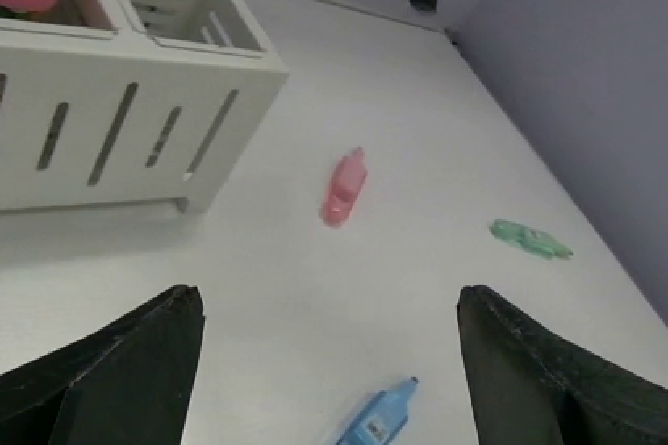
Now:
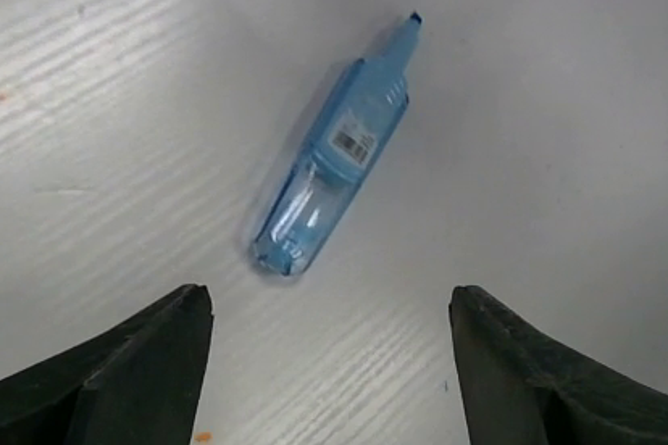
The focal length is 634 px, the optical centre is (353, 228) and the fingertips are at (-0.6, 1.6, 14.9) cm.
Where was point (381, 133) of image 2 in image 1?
[392, 429]
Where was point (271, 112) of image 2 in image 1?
[332, 407]
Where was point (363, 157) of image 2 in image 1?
[381, 439]
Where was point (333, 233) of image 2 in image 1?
out of view
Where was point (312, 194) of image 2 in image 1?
out of view
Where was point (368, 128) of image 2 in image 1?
[385, 424]
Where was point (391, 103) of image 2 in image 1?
[398, 416]
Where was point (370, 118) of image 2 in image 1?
[386, 420]
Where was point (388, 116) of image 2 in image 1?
[396, 422]
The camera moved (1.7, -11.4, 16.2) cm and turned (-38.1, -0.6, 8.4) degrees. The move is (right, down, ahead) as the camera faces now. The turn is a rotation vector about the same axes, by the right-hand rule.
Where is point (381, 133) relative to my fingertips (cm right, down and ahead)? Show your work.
Match in image 1: (392, 429)
Lens distortion: small
Corrected for the turn = (392, 429) rotated by (38.1, 0.6, -8.4) degrees = (397, -16)
Parallax in y = -16 − 133 = -149 px
Pixels from centre = -16 − 228 = -244 px
Depth = (focal length × move down − pixels from centre × move ahead) ÷ parallax = (634 × (-11.4) − (-244) × 16.2) ÷ (-149) = (-7227.6 − (-3952.8)) ÷ (-149) = -3274.8 ÷ (-149) = 22.0 cm
Right of the camera = (x − centre x) × depth ÷ focal length = (381 − 353) × 22.0 ÷ 634 = 1.0 cm
Down from the camera = (y − centre y) × depth ÷ focal length = (133 − 228) × 22.0 ÷ 634 = -3.3 cm
From the fingertips = (right, down, depth) − fingertips = (1.0, -3.3, 22.0) − (-0.6, 1.6, 14.9) = (1.6, -4.9, 7.1) cm
If I closed now, would that point be between the fingertips? no
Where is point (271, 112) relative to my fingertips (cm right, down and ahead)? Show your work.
Match in image 1: (332, 407)
Lens distortion: small
Corrected for the turn = (332, 407) rotated by (38.1, 0.6, -8.4) degrees = (333, -30)
Parallax in y = -30 − 112 = -142 px
Pixels from centre = -30 − 228 = -258 px
Depth = (focal length × move down − pixels from centre × move ahead) ÷ parallax = (634 × (-11.4) − (-258) × 16.2) ÷ (-142) = (-7227.6 − (-4179.6)) ÷ (-142) = -3048 ÷ (-142) = 21.5 cm
Right of the camera = (x − centre x) × depth ÷ focal length = (271 − 353) × 21.5 ÷ 634 = -2.8 cm
Down from the camera = (y − centre y) × depth ÷ focal length = (112 − 228) × 21.5 ÷ 634 = -3.9 cm
From the fingertips = (right, down, depth) − fingertips = (-2.8, -3.9, 21.5) − (-0.6, 1.6, 14.9) = (-2.2, -5.5, 6.6) cm
If I closed now, would that point be between the fingertips? no
